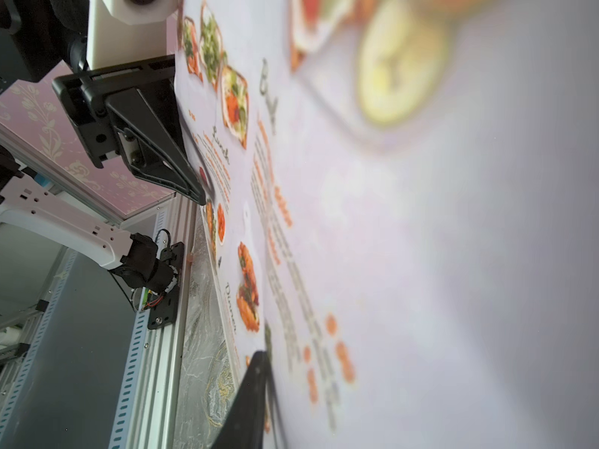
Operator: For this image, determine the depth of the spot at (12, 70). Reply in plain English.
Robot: Approximately 18.0 cm.
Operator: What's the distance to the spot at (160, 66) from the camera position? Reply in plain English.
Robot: It's roughly 17.7 cm from the lens.
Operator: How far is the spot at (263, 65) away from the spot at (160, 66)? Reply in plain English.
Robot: approx 16.5 cm
